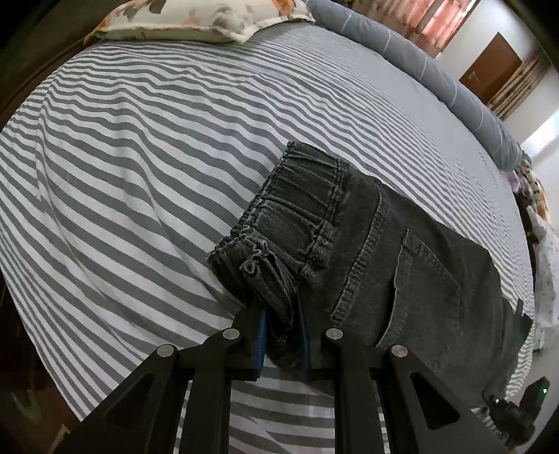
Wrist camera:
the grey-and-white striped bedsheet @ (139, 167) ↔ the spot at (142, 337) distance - 0.125 m
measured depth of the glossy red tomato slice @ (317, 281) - Not in view
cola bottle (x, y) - Can't see any cola bottle
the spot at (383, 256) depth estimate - 0.148 m
